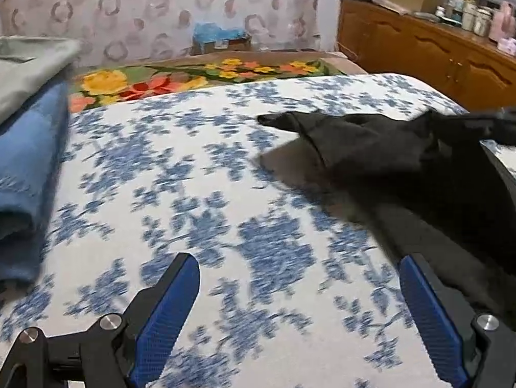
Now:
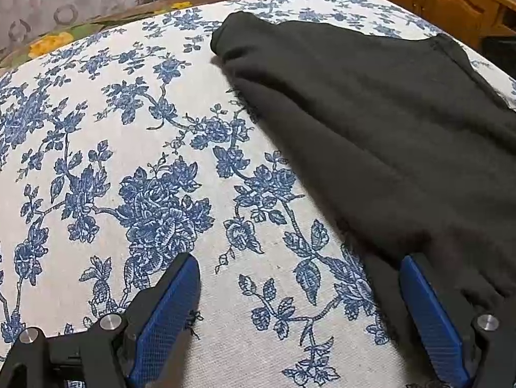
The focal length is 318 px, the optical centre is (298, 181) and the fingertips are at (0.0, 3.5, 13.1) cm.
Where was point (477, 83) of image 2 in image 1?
[494, 164]
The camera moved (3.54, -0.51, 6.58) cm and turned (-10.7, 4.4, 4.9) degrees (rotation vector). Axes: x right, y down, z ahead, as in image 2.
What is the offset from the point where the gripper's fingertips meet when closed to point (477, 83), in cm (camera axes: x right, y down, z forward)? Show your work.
Match in image 1: (494, 164)
Lens distortion: too large to triangulate
Depth ≈ 22.3 cm
Right of the camera ≈ 14.8 cm
Down from the camera ≈ -8.1 cm
Offset = (right, down, depth) − fingertips = (14.8, -8.1, 22.3) − (0.0, 3.5, 13.1) = (14.8, -11.6, 9.2) cm
Would the fingertips close on that exact spot? no
